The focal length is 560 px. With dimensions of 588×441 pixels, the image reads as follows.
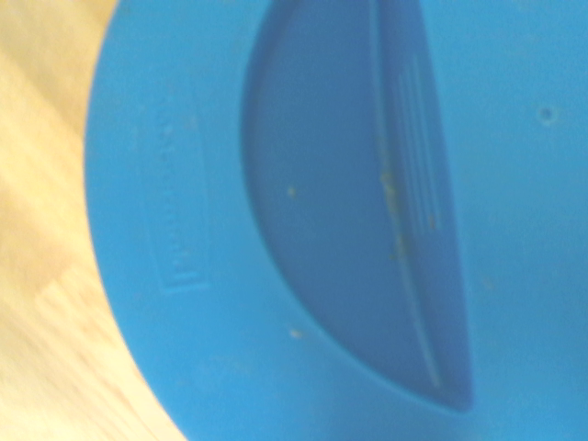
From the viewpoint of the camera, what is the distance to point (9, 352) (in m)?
0.403

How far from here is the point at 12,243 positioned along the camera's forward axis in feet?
1.266

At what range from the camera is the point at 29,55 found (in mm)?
360

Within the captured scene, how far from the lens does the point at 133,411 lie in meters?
0.440

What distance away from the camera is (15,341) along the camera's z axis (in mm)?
402

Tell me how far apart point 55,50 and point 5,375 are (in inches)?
9.17

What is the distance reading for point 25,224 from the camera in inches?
15.15

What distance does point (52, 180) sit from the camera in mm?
384

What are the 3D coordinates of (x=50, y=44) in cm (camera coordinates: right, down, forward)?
(-15.7, -11.0, 36.1)

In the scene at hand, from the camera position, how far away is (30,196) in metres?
0.382

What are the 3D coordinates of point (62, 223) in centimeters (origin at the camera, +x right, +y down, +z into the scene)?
(-16.2, 0.6, 39.0)

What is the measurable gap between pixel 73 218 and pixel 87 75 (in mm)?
98

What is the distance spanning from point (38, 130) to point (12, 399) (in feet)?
0.650

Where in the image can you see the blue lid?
(349, 221)

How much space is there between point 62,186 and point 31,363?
13.3 centimetres
